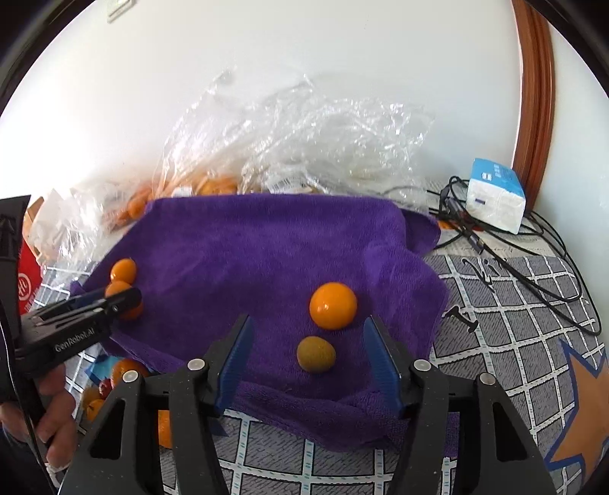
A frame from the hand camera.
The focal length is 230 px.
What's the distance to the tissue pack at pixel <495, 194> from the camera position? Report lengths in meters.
0.224m
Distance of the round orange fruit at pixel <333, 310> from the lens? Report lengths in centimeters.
15.4cm
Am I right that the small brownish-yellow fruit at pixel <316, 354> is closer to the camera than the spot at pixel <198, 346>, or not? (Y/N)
Y
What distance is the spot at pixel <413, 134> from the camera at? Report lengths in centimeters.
26.9cm
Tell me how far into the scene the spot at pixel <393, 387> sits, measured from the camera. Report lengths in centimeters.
6.8cm
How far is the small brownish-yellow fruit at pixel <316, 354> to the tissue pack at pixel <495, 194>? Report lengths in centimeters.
28.9cm
